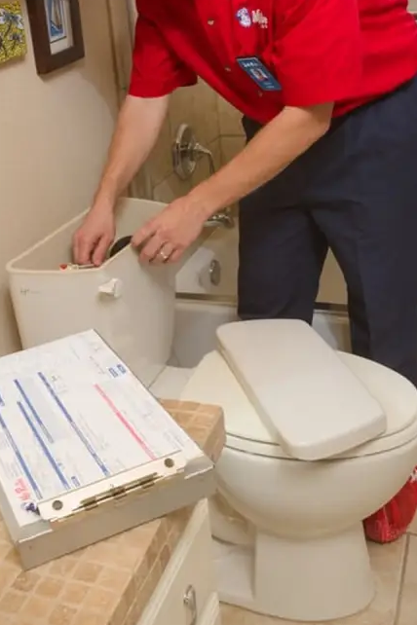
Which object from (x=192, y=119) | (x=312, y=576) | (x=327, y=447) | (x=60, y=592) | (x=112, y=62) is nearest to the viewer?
(x=60, y=592)

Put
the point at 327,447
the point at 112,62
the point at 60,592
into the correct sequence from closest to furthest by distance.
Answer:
the point at 60,592 → the point at 327,447 → the point at 112,62

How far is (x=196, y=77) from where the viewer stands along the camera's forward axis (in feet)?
5.58

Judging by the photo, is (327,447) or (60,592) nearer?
(60,592)

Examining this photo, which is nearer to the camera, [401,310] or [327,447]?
[327,447]

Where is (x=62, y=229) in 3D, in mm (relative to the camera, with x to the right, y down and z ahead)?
(-289, -166, 1556)

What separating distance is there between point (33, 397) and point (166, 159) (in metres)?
1.35

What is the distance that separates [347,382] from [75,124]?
83 cm

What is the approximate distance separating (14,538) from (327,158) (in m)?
1.04

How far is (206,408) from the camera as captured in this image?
957 millimetres

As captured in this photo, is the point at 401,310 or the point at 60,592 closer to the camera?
the point at 60,592

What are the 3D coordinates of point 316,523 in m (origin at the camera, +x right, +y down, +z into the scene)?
(0.19, 0.37, 1.43)

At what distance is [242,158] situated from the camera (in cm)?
139

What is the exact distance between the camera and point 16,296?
1.39m

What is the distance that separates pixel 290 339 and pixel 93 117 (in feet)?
2.36

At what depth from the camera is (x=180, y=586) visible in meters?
0.89

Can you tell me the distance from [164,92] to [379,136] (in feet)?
1.50

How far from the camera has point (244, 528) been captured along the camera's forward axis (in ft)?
5.43

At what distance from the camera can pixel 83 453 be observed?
81 cm

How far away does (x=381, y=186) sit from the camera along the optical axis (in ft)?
5.06

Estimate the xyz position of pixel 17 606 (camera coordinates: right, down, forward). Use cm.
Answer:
(-17, 26, 70)

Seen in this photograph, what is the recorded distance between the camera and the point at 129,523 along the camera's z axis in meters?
0.78

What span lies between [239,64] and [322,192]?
31cm
